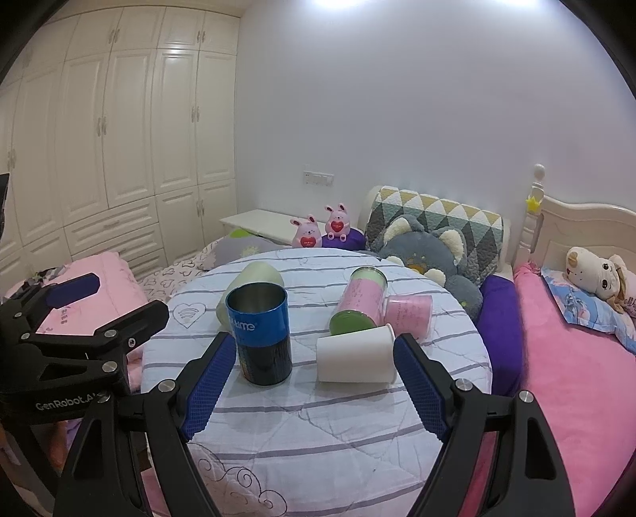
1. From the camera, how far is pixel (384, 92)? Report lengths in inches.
40.3 inches
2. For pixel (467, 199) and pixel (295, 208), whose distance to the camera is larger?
Pixel (295, 208)
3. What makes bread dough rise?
Yeast
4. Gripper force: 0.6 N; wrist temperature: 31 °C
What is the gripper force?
0.6 N
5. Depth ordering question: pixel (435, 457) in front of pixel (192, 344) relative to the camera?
Yes
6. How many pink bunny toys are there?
Two
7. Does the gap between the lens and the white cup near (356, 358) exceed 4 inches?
Yes
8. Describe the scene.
Several cups sit on a round table with a white striped cover, with dark gripper jaws reaching in from the front. Behind it are plush toys, a patterned cushion and a bed with pink bedding. Tall white cabinets line the left side of the room.
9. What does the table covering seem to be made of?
Quilted fabric
